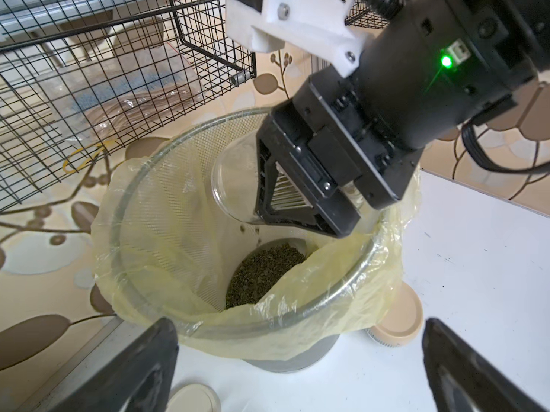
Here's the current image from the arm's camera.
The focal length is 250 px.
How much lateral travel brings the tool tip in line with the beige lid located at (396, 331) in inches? 5.0 to the right
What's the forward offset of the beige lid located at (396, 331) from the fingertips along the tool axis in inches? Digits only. 6.0
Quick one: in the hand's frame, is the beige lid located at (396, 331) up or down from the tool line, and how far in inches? 8.5 down
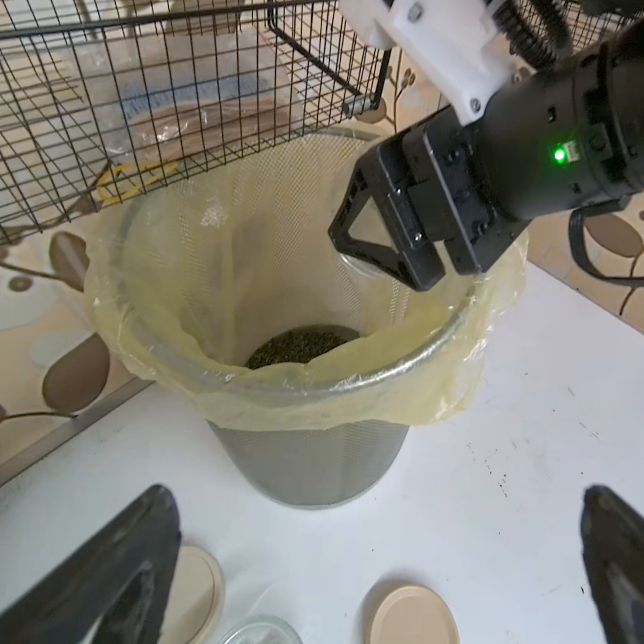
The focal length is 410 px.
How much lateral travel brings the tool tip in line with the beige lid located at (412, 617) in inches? 1.2 to the right
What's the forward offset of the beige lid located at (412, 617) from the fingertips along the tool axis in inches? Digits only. 5.6
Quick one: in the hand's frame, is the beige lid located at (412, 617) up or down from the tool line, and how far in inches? 13.6 down
